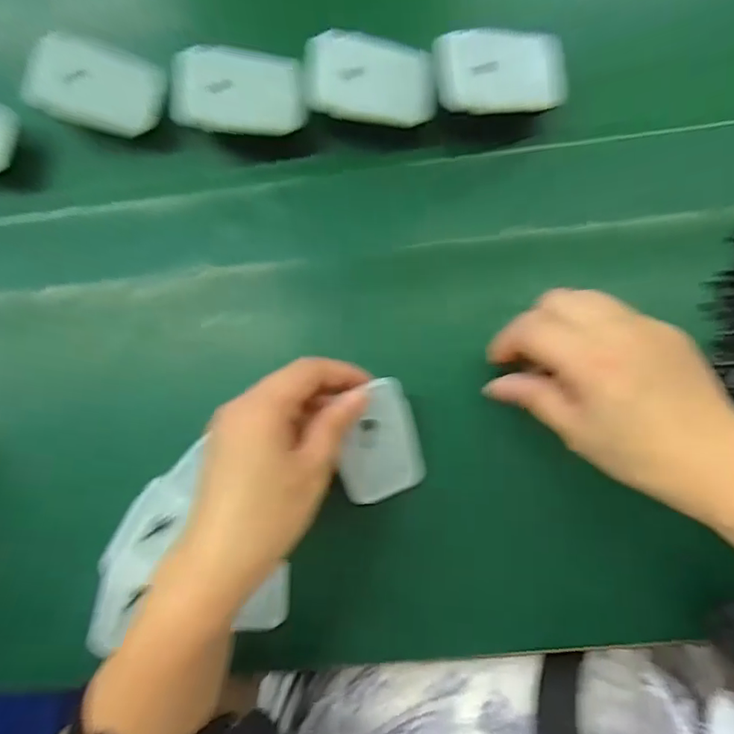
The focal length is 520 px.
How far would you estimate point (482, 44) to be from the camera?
29.1 cm

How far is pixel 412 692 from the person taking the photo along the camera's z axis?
28.6 centimetres

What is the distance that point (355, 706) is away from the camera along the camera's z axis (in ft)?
0.967

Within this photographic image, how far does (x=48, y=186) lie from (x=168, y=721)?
33.2cm

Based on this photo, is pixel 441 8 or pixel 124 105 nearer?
pixel 124 105

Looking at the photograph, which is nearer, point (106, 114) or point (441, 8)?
point (106, 114)

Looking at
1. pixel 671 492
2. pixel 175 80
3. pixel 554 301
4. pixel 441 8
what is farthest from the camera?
pixel 441 8

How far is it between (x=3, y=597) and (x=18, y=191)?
0.266 metres

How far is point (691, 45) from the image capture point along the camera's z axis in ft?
5.191

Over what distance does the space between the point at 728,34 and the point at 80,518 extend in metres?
2.014

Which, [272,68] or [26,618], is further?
[26,618]

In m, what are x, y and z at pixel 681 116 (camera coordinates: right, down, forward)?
(1.025, -0.811, 1.685)

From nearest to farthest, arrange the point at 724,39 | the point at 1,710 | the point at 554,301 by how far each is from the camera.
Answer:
the point at 554,301 → the point at 1,710 → the point at 724,39

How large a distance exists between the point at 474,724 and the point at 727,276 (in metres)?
0.286

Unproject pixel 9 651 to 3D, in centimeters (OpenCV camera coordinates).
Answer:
(-23.5, 18.8, 34.1)

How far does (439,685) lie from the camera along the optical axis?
279 millimetres

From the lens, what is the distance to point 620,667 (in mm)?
289

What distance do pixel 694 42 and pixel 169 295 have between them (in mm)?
1914

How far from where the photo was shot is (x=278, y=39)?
69.63 inches

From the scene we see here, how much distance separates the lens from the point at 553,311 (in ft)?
0.830

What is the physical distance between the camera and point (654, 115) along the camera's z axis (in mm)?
1754

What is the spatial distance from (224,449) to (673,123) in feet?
6.472

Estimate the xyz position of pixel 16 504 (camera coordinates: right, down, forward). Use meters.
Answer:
(-0.242, 0.096, 0.362)
